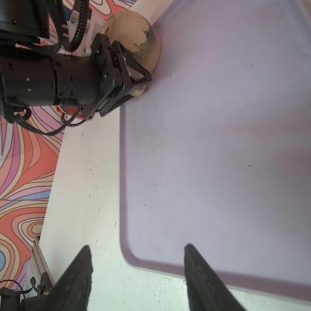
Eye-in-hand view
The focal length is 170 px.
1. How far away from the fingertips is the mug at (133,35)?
Around 27.6 cm to the mug at (133,35).
